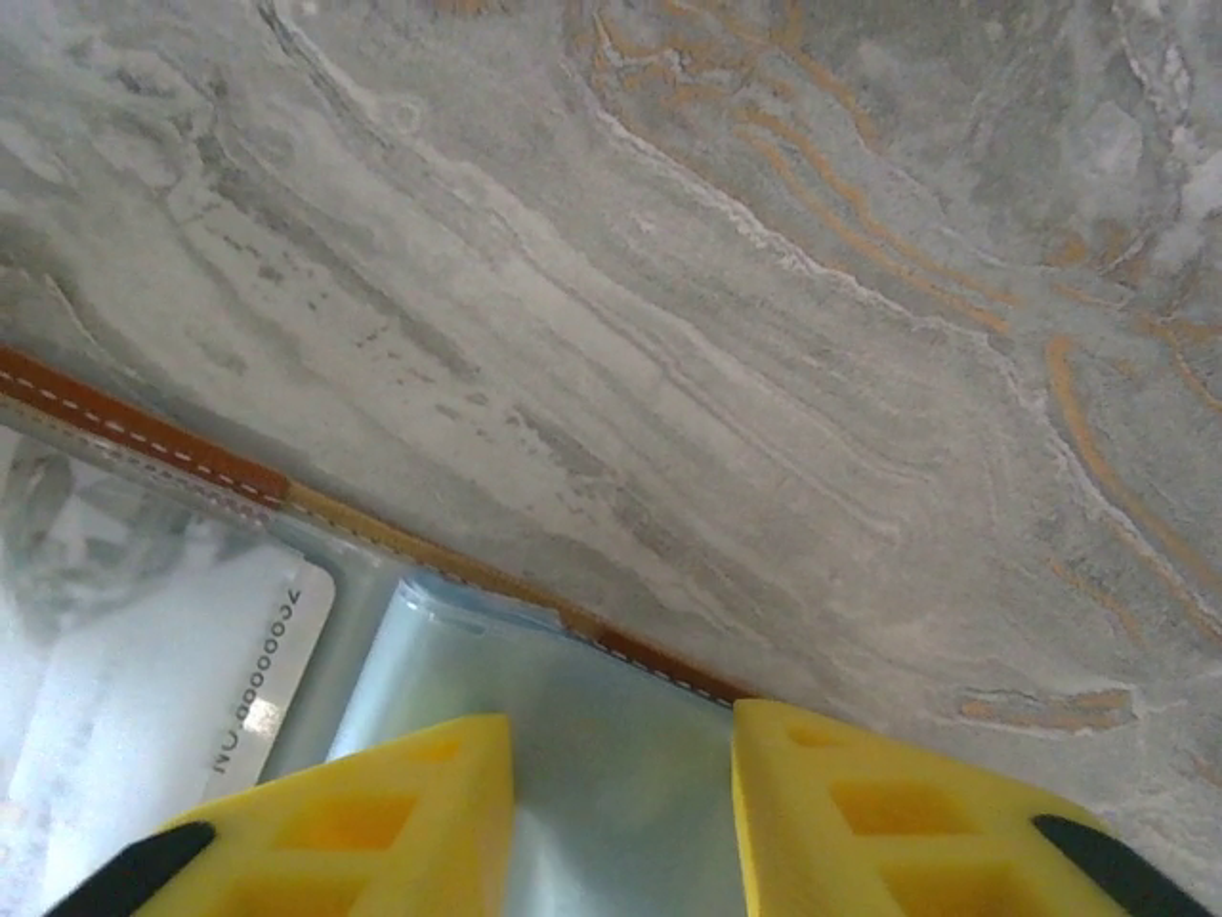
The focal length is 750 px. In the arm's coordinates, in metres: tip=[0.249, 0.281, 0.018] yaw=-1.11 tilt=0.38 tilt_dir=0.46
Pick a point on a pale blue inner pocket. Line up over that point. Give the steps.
Pale blue inner pocket: at (575, 660)
Going straight down, the gripper lands at: (621, 741)
Gap right in the picture ≈ -0.006 m
Gap up in the picture ≈ 0.011 m
Picture right, in the arm's axes = (cos(yaw), sin(yaw)) = (cos(-1.11), sin(-1.11)) = (0.445, -0.896)
Picture up, in the arm's axes = (-sin(yaw), cos(yaw)) = (0.896, 0.445)
Move = gap right · picture right + gap up · picture up = -0.006 · (0.445, -0.896) + 0.011 · (0.896, 0.445) = (0.007, 0.010) m
Goal = tip + move = (0.249, 0.281) + (0.007, 0.010) = (0.256, 0.291) m
Distance to move = √(0.007² + 0.010²) = 0.012 m
Lined up before the move (within 0.02 m)? 0.012 < 0.02, so yes
